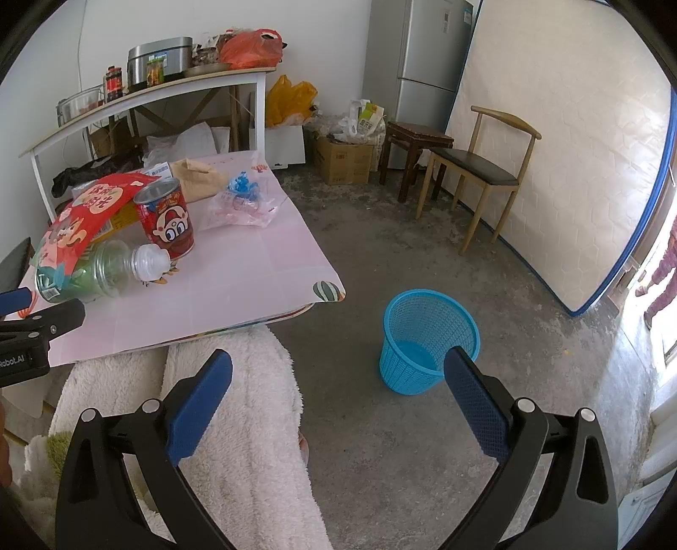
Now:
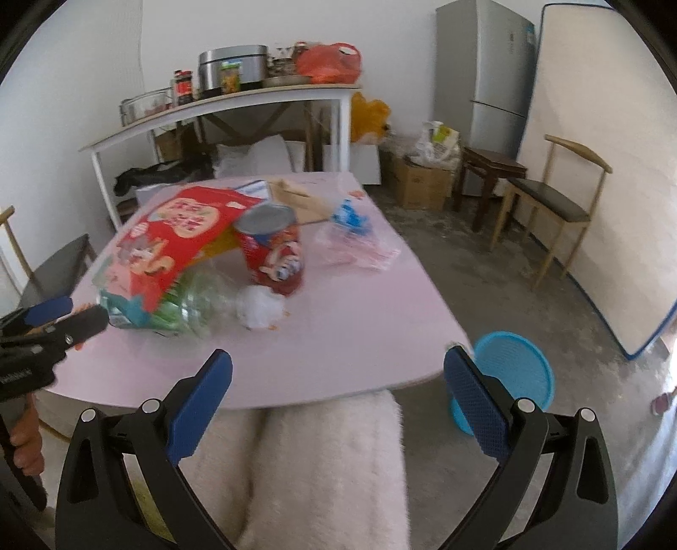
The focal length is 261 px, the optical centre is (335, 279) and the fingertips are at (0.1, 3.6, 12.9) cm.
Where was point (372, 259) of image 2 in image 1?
[251, 217]
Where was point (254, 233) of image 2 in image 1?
[146, 202]
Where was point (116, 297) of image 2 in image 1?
[46, 268]
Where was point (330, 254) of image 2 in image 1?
[219, 218]
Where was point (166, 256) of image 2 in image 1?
[82, 230]
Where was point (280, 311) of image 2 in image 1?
[166, 264]
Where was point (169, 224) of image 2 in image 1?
[86, 205]
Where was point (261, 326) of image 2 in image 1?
[151, 278]
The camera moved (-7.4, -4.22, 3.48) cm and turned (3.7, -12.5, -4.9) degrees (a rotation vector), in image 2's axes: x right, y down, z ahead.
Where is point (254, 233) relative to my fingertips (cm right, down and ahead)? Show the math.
Same point in image 1: (146, 202)
Lens distortion: too large to triangulate
Depth ≈ 23.3 cm
Right of the camera ≈ -7.5 cm
Down from the camera ≈ -4.3 cm
Offset = (right, down, depth) - fingertips = (-7.5, -4.3, 23.3) - (0.1, 3.6, 12.9) = (-7.6, -7.9, 10.4) cm
Between the fingers? no
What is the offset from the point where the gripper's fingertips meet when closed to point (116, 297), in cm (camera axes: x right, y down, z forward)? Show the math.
Same point in image 1: (46, 268)
Lens distortion: too large to triangulate
Depth ≈ 17.9 cm
Right of the camera ≈ -20.5 cm
Down from the camera ≈ 1.6 cm
Offset = (right, down, depth) - fingertips = (-20.5, 1.6, 17.9) - (0.1, 3.6, 12.9) = (-20.6, -2.0, 5.0) cm
Between the fingers? no
